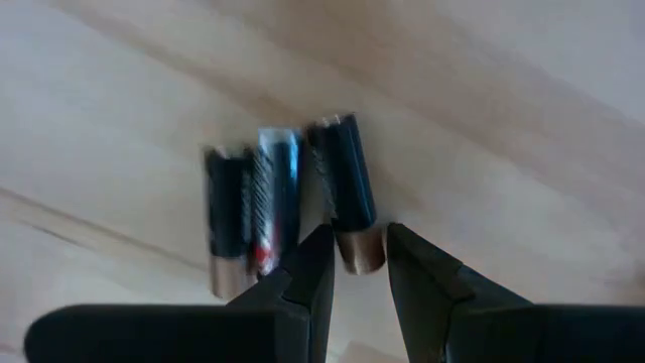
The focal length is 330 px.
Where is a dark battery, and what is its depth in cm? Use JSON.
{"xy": [333, 134], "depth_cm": 9.2}
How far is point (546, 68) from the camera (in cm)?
9.5
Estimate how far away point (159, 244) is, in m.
0.114
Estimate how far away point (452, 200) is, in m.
0.109
